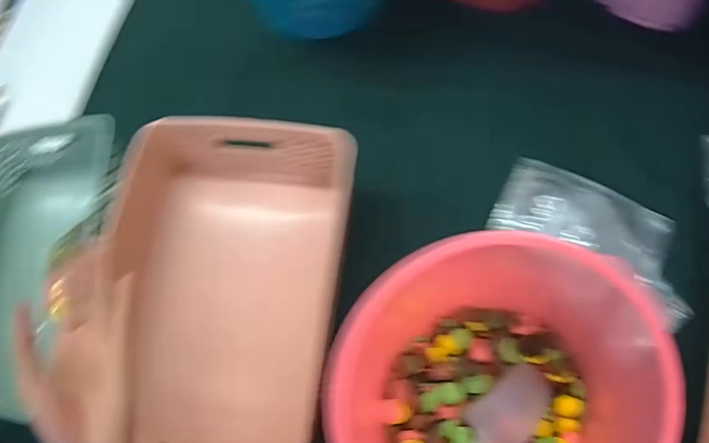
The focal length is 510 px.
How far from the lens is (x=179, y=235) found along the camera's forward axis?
1.653ft

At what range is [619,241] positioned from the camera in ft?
1.50

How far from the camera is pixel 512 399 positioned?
1.301ft

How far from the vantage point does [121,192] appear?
47.0cm
